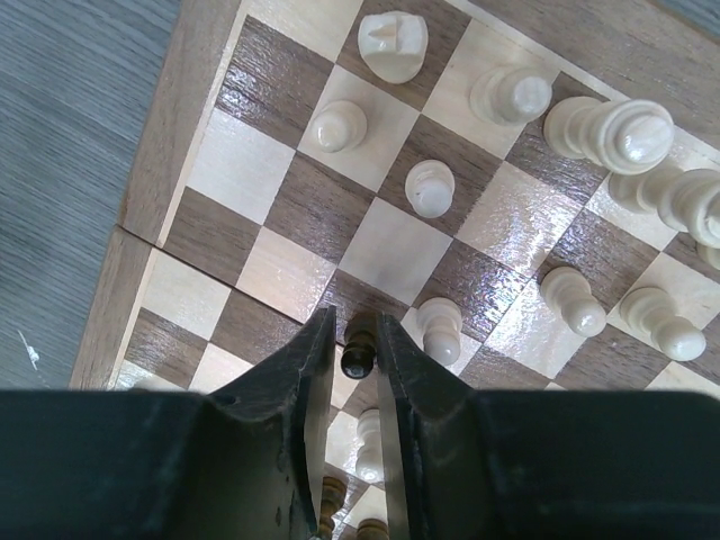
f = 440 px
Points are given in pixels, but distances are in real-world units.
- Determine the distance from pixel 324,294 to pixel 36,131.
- 14.1 centimeters
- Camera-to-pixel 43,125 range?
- 18.1 centimeters
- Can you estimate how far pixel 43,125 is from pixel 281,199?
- 11.4 centimeters
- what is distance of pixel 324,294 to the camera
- 16.4 centimeters
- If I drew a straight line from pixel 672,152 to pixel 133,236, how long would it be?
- 18.5 centimeters
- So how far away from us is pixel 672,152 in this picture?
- 13.3 centimeters
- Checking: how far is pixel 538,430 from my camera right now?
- 3.2 centimeters
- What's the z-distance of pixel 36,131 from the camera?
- 18.2 centimeters
